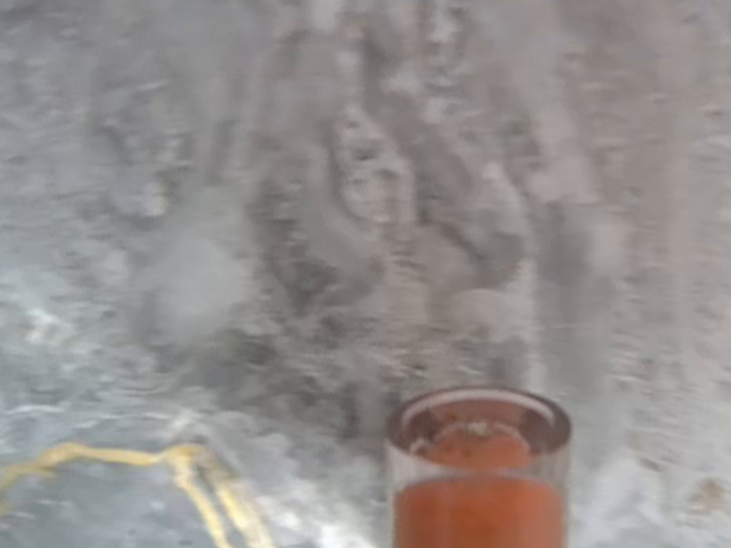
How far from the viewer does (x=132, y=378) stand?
0.12 metres

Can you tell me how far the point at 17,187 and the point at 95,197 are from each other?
11 mm

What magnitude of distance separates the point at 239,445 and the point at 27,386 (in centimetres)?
3.4

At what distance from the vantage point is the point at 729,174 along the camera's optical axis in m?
0.12

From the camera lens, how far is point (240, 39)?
109mm

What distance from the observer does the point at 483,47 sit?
11.0 centimetres

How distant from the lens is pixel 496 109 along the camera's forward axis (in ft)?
0.37

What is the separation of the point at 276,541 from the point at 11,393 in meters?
0.05

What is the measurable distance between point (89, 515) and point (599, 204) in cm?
10.3

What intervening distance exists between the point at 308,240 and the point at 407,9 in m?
0.04

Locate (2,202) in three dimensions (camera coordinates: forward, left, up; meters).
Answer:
(0.113, 0.053, 0.010)

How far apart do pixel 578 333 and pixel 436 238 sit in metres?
0.03

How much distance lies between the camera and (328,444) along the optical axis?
0.12 m

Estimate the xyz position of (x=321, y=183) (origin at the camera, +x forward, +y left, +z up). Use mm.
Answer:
(114, 6, 14)

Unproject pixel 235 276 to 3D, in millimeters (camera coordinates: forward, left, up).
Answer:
(117, 20, -1)

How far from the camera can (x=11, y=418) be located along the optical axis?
12.0 cm

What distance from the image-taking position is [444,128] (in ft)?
0.37

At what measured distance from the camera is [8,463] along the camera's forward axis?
0.398ft
